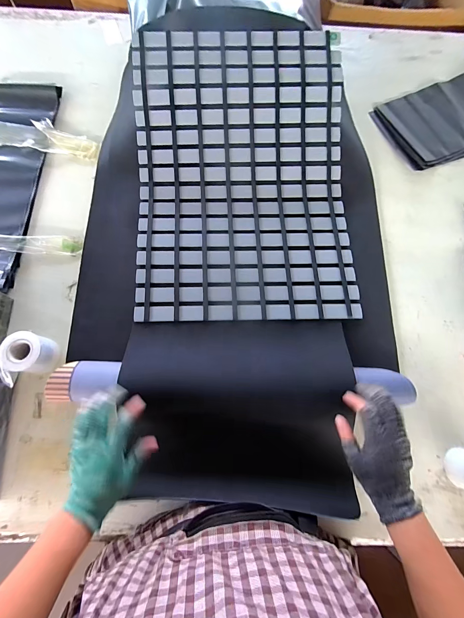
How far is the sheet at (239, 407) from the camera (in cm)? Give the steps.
Opposite edges: (119, 381), (356, 381)
Real size ≈ 41.5 cm
Size in pixels = 356 - 119 = 237 px
Focal length ≈ 280 px
Distance = focal length × real size / size in pixels = 280 × 41.5 / 237 = 49.0 cm
